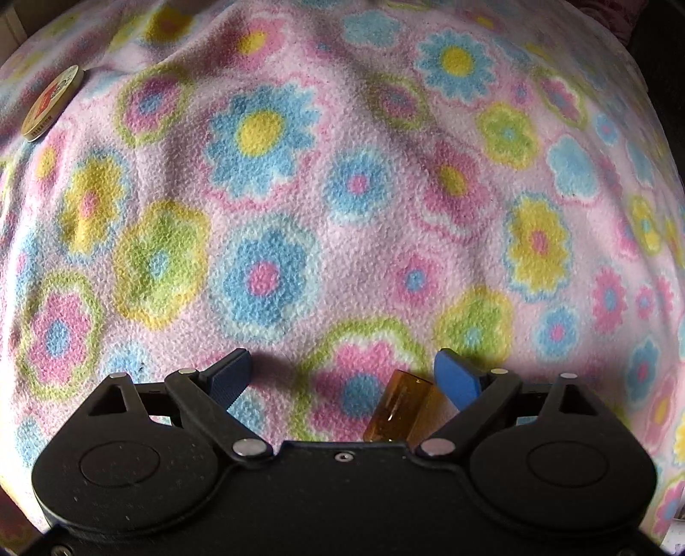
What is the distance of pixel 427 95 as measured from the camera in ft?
0.583

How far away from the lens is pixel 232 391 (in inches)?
4.58

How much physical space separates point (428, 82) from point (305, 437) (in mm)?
225

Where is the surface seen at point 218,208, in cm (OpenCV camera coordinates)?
(-6.7, -3.7, 15.7)

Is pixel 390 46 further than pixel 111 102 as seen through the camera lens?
Yes

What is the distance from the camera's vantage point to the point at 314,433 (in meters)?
0.143

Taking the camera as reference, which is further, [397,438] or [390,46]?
[390,46]

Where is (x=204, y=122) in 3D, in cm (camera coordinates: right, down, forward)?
(-7.8, -8.7, 15.0)

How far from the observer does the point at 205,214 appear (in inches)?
6.18

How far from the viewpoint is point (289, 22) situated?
0.160m

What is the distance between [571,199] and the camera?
0.172m

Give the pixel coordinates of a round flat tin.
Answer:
(51, 103)

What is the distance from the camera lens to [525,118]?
0.601 feet

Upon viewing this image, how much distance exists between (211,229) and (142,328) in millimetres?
66

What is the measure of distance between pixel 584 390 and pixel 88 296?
232 mm

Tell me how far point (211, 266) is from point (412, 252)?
0.334ft

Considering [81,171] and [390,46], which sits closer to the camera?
[81,171]

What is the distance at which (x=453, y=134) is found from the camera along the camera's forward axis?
0.574 feet
